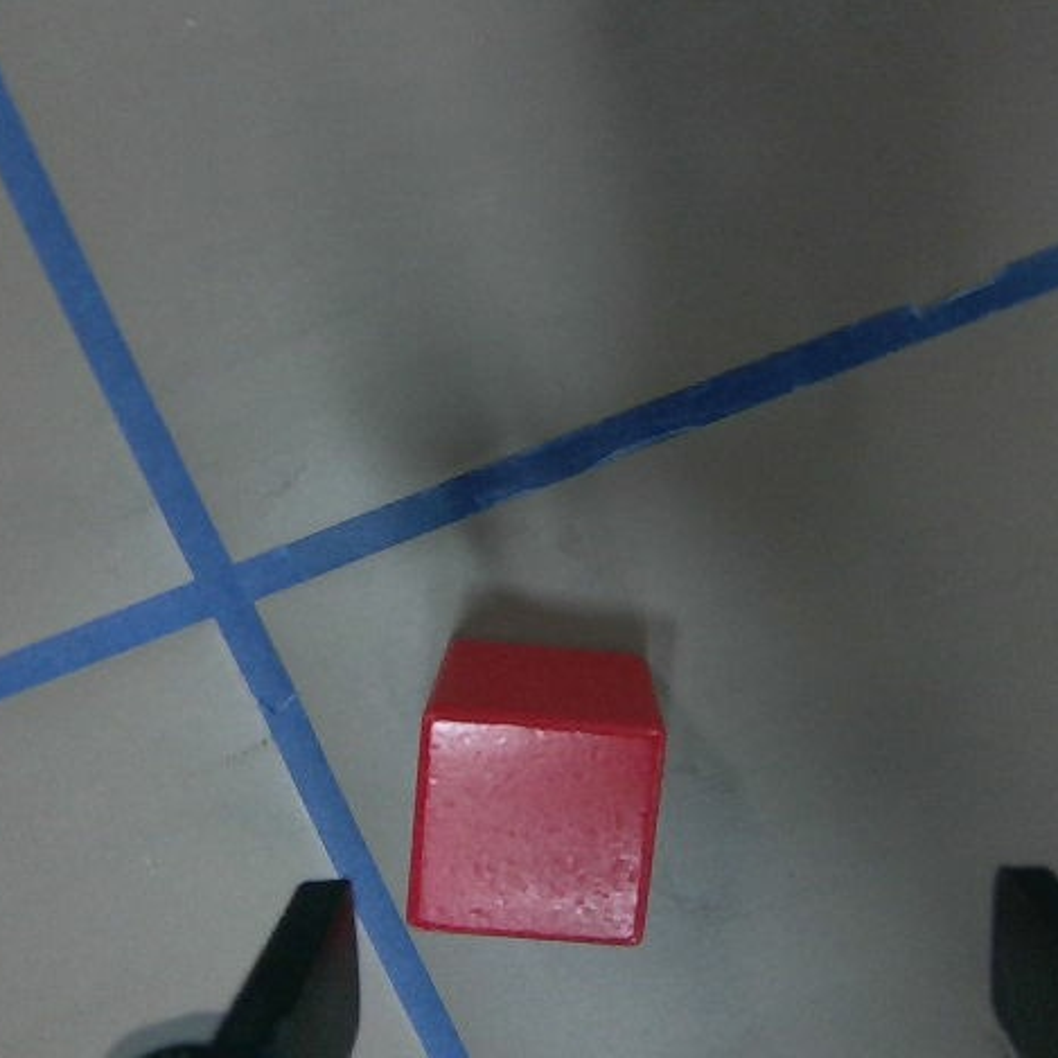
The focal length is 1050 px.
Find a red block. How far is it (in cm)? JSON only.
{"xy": [542, 747], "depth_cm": 20.9}
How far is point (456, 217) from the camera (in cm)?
23.1
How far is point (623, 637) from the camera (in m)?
0.251
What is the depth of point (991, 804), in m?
0.262
